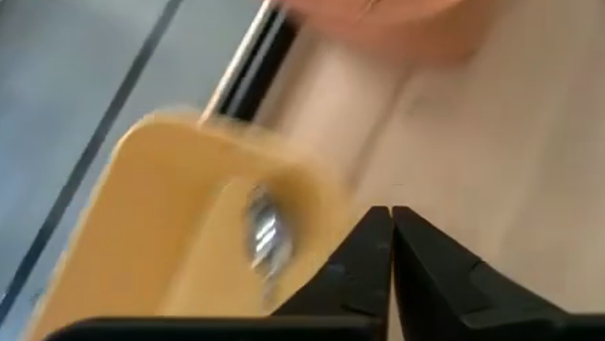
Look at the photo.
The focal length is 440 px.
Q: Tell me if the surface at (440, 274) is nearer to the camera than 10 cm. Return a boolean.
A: true
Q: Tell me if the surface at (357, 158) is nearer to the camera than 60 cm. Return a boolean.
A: true
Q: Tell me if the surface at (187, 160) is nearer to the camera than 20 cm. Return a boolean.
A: false
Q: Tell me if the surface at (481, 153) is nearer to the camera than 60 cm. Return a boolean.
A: true
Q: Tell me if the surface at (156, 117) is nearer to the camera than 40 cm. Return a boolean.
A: true
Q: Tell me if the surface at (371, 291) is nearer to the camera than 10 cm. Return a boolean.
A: true
